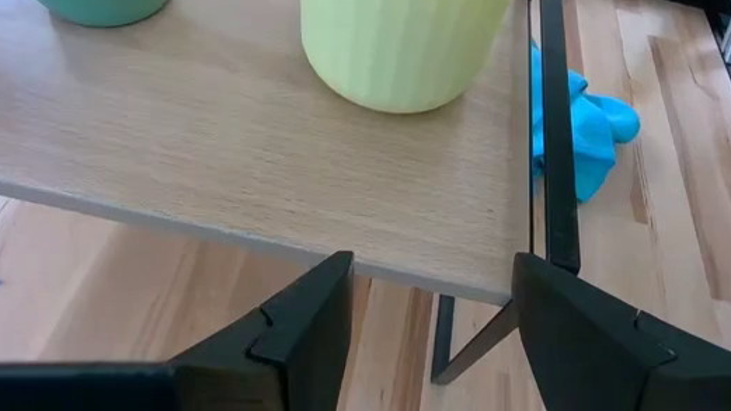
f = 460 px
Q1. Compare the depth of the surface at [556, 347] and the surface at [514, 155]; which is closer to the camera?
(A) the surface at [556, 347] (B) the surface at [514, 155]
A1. (A) the surface at [556, 347]

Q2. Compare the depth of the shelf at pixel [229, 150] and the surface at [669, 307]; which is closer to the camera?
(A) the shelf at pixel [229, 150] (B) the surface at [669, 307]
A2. (A) the shelf at pixel [229, 150]

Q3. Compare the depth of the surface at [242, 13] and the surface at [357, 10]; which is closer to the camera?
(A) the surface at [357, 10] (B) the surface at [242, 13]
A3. (A) the surface at [357, 10]

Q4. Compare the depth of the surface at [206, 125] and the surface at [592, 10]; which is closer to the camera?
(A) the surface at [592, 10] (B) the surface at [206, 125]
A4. (B) the surface at [206, 125]

